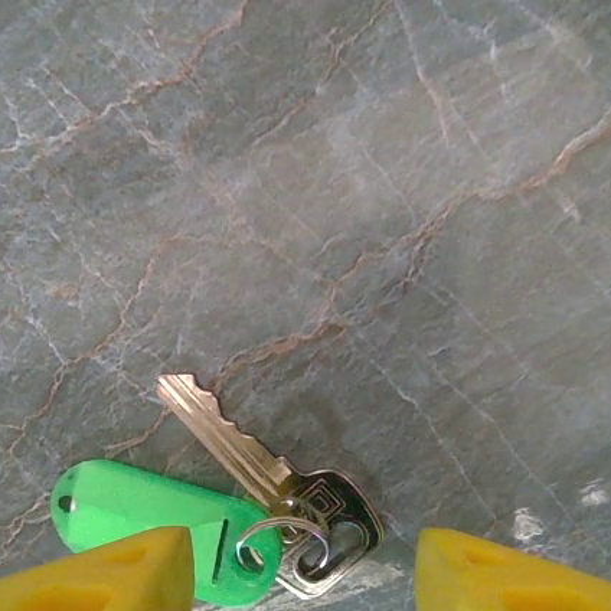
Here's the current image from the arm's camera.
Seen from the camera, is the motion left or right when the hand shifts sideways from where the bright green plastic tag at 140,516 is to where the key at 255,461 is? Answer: right
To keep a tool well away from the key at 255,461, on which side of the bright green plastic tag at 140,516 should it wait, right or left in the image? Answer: left
